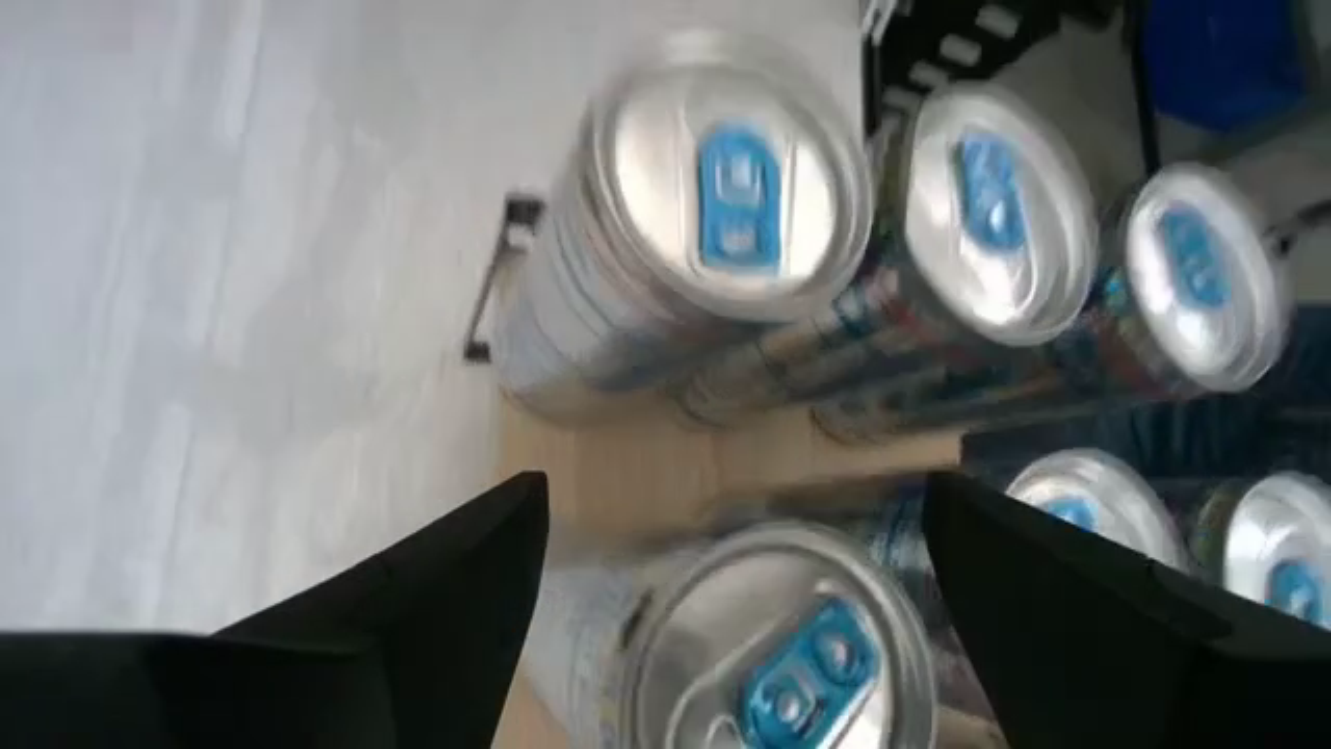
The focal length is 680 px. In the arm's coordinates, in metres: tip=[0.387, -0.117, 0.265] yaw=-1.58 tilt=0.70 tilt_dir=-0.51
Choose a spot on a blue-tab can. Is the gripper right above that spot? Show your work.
Blue-tab can: pixel (774, 639)
Where the gripper would land: (499, 535)
Offset right in the picture ≈ 0.003 m
Offset up in the picture ≈ -0.021 m
Picture right, in the arm's axes = (cos(yaw), sin(yaw)) = (cos(-1.58), sin(-1.58)) = (-0.009, -1.000)
Picture up, in the arm's axes = (-sin(yaw), cos(yaw)) = (1.000, -0.009)
Move = offset right × picture right + offset up × picture up = 0.003 × (-0.009, -1.000) + (-0.021) × (1.000, -0.009) = (-0.021, -0.003) m
Goal = tip + move = (0.387, -0.117) + (-0.021, -0.003) = (0.366, -0.120) m
Length of the move = √((-0.021)² + (-0.003)²) = 0.021 m
Lined up (within 0.02 m)? 0.021 ≥ 0.02, so no
